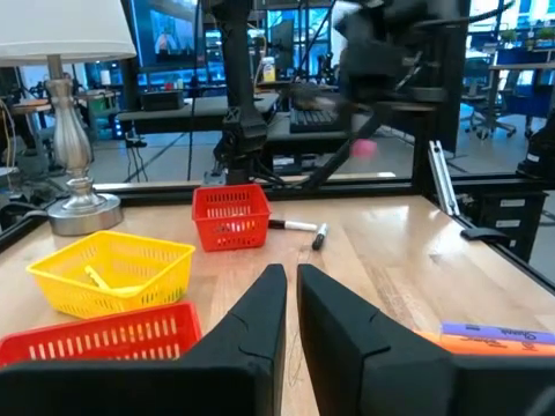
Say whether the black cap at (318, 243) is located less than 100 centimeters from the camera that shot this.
yep

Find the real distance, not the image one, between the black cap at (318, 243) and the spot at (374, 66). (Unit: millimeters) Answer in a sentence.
The segment joining the black cap at (318, 243) and the spot at (374, 66) has a length of 247 millimeters.

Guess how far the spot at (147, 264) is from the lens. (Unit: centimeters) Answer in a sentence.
Relative to the camera, the spot at (147, 264) sits at a depth of 45.4 centimeters.

